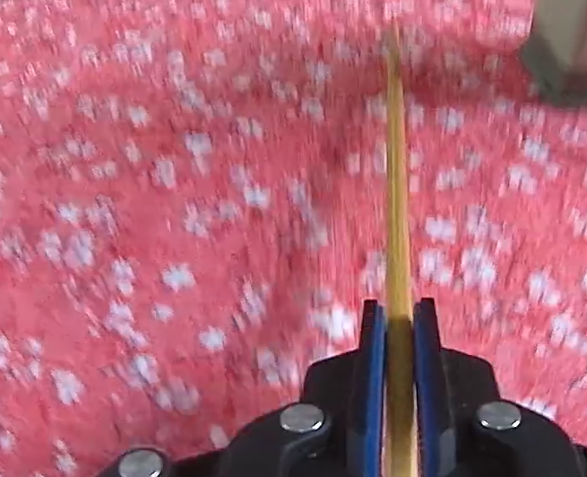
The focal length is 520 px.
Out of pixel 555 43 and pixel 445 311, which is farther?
pixel 555 43

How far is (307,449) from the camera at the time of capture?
0.078 m

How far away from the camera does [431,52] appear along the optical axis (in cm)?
25.0

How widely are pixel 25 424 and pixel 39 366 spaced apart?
0.021 metres

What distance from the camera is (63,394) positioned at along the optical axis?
0.508ft

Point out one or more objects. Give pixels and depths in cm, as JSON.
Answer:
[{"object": "red floral tablecloth", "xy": [62, 230], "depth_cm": 19.7}, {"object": "wooden chopstick", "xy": [397, 179], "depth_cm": 15.6}]

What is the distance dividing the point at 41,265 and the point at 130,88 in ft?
0.348

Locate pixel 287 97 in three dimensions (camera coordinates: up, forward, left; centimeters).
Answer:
(6.4, 23.4, 0.4)

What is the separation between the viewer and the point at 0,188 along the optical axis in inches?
8.42

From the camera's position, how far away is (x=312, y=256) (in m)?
0.180

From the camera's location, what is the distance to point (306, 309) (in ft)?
0.550

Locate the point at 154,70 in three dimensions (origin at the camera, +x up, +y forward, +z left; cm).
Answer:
(8.4, 25.6, 7.5)

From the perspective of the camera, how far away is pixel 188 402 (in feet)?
0.497

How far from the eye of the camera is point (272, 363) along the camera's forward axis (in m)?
0.157

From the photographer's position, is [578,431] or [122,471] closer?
[122,471]

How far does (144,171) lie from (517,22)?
0.221 m

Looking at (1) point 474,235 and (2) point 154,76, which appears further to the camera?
(2) point 154,76

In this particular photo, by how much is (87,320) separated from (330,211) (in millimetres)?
96
